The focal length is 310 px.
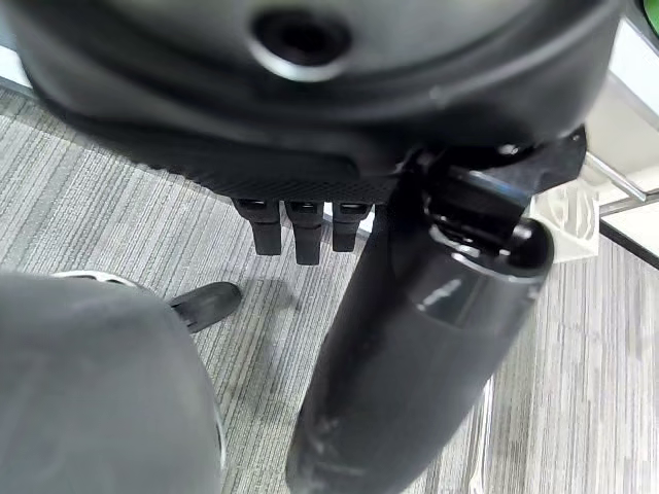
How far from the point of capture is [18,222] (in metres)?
0.48

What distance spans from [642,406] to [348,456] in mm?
1453

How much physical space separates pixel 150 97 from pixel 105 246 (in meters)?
0.59

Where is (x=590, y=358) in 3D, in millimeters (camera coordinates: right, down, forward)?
(754, 302, 952)

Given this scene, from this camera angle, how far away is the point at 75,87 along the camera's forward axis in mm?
48

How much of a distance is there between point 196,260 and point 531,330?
862 mm

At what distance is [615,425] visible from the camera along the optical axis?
0.96 metres

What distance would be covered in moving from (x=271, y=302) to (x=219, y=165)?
0.57m

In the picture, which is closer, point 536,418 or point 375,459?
point 375,459

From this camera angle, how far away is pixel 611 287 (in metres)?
1.05

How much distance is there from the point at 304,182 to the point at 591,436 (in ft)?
4.05

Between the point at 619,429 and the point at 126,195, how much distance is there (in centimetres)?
145.9

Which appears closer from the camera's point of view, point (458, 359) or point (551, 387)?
point (458, 359)

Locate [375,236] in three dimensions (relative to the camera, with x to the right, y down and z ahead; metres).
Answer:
(0.007, -0.005, 0.071)

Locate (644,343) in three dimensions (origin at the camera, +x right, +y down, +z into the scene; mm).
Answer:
(1057, 294, 1088)

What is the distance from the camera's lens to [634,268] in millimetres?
1127

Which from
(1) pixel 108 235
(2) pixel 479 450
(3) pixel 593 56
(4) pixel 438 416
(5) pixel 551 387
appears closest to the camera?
(3) pixel 593 56

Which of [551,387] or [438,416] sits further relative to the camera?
[551,387]

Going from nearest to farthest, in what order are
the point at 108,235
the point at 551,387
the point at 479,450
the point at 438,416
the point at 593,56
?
the point at 593,56 → the point at 438,416 → the point at 108,235 → the point at 479,450 → the point at 551,387

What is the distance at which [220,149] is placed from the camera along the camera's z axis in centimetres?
5.8

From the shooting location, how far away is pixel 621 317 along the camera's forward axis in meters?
1.05

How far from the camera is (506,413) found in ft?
2.57

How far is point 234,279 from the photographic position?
1.926 ft
